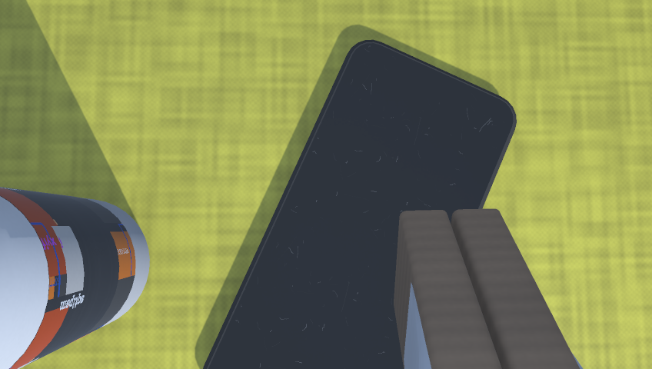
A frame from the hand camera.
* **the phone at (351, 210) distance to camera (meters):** 0.173
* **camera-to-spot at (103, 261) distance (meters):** 0.136
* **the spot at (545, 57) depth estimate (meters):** 0.190
